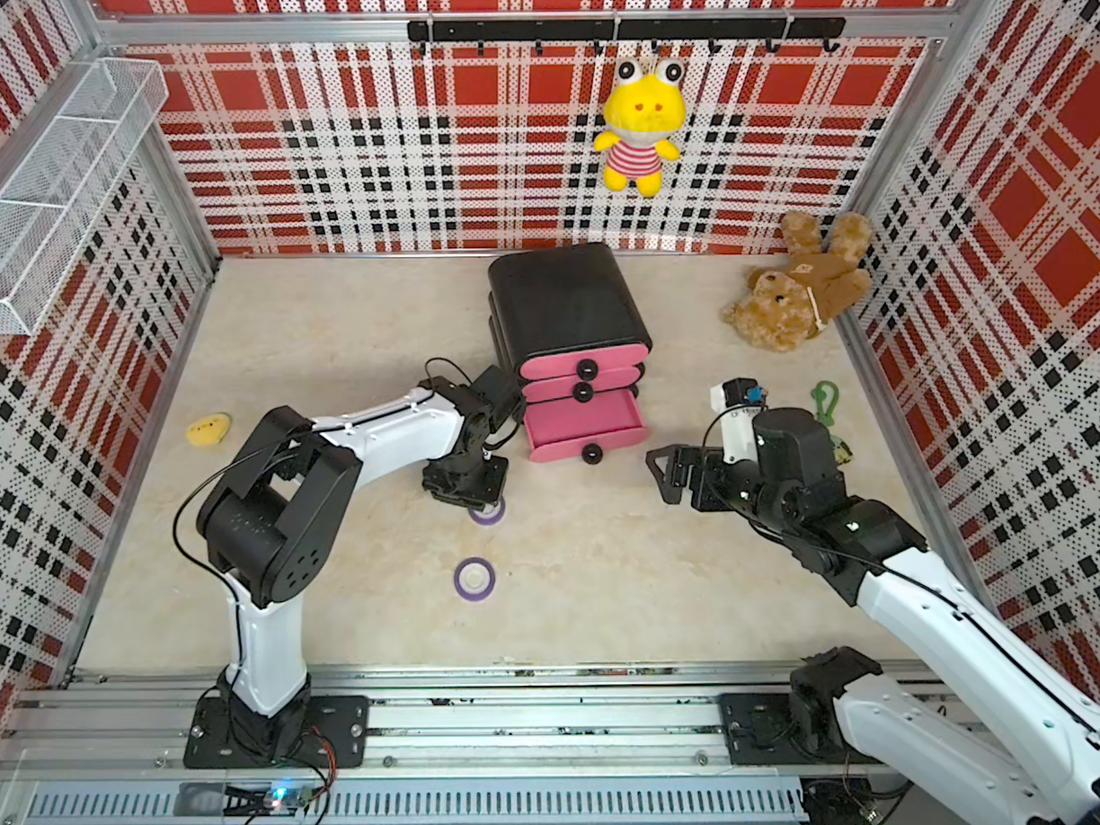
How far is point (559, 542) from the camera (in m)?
0.898
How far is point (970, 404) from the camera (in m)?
0.929
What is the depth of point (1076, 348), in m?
0.758
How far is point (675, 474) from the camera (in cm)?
72.2
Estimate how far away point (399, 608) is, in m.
0.842
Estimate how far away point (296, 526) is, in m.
0.499
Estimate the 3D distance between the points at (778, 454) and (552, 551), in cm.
38.1
